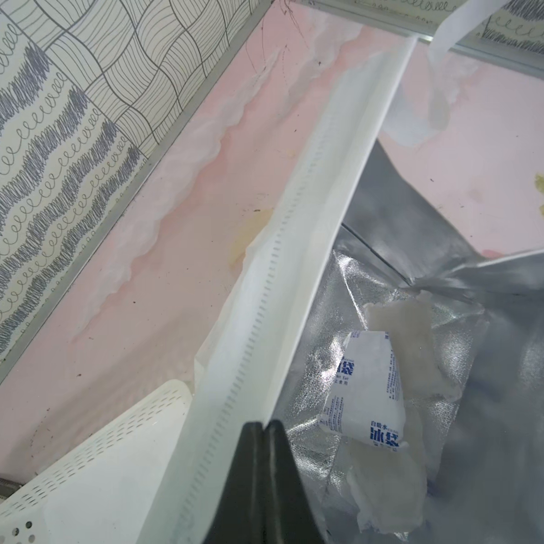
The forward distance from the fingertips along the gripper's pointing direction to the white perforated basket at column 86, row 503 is 6in.
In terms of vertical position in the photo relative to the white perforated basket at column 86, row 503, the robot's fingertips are further up.
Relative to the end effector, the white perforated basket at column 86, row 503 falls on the left.
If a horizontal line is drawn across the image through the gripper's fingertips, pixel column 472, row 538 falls below it.
